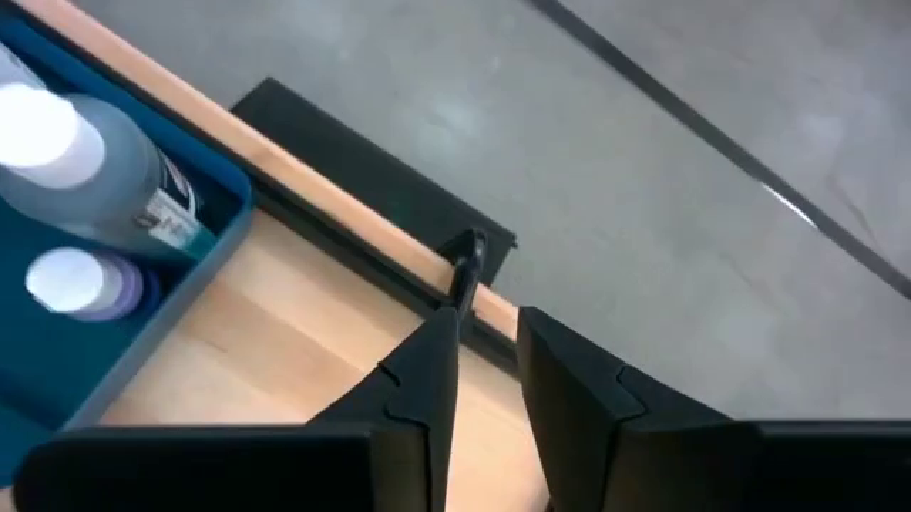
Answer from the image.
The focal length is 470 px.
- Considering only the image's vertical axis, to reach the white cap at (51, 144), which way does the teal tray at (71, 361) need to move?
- Up.
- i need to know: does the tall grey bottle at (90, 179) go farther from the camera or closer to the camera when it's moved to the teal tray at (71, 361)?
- Farther.
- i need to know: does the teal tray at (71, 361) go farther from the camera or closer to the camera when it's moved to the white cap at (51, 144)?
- Closer.
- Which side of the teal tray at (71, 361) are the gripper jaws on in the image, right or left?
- Right.
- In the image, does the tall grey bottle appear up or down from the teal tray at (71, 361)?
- Up.
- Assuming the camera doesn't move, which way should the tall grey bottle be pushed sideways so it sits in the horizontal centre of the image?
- Right.
